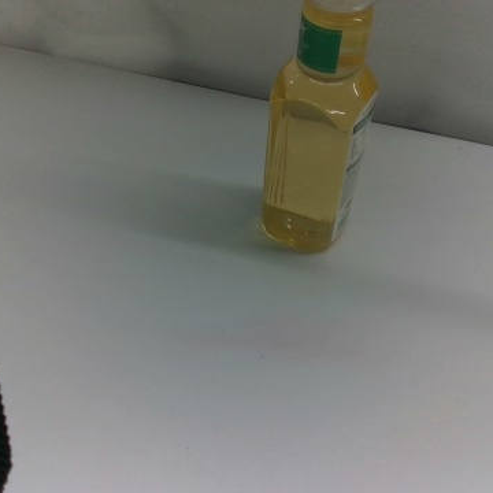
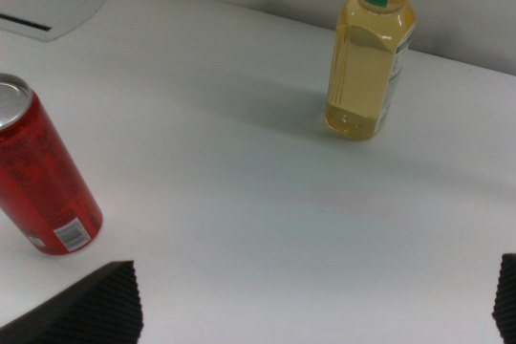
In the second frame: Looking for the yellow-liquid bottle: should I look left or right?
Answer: Right
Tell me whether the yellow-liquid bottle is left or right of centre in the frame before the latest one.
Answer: Right
